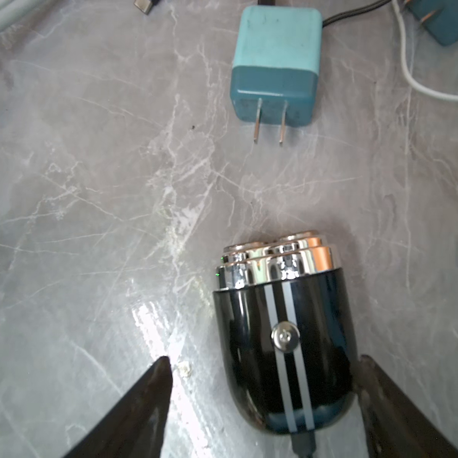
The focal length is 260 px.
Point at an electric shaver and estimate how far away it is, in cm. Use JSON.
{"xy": [286, 337], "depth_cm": 9.5}
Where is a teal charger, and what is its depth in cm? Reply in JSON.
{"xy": [276, 59], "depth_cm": 11.9}
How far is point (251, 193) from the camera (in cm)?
13.8
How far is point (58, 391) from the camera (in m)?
0.130
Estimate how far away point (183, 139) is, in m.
0.145
